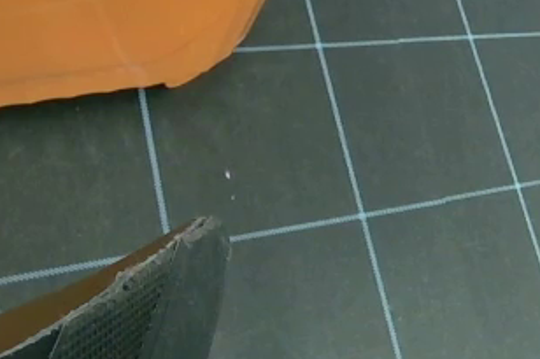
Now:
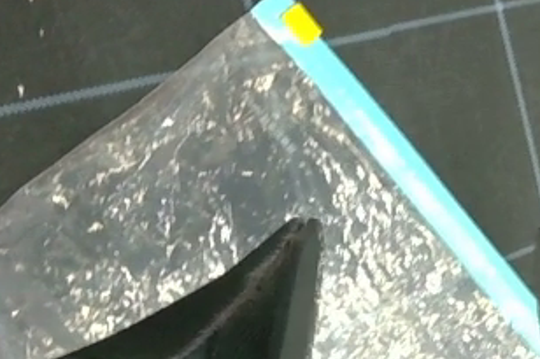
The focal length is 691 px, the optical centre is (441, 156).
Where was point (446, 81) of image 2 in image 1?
[483, 235]
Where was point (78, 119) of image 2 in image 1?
[249, 251]
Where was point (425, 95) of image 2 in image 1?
[469, 244]
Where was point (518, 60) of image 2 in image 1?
[533, 222]
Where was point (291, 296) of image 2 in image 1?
on the gripper
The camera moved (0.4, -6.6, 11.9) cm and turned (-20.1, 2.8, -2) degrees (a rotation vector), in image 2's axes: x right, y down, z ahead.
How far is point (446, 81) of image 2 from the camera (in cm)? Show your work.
Match in image 1: (483, 235)
Lens distortion: small
Corrected for the turn = (483, 235) rotated by (20.1, -2.8, 2) degrees = (451, -10)
Parallax in y = -10 - 81 = -91 px
Pixels from centre = -10 - 156 = -166 px
Depth = (focal length × move down - pixels from centre × move ahead) / parallax = (691 × (-6.6) - (-166) × 11.9) / (-91) = (-4560.6 - (-1975.4)) / (-91) = -2585.2 / (-91) = 28.4 cm
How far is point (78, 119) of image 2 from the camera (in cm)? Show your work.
Match in image 1: (249, 251)
Lens distortion: small
Corrected for the turn = (249, 251) rotated by (20.1, -2.8, 2) degrees = (209, -2)
Parallax in x = 209 - 78 = 131 px
Pixels from centre = 209 - 441 = -232 px
Depth = (focal length × move right - pixels from centre × move ahead) / parallax = (691 × 0.4 - (-232) × 11.9) / 131 = (276.4 - (-2760.8)) / 131 = 3037.2 / 131 = 23.2 cm
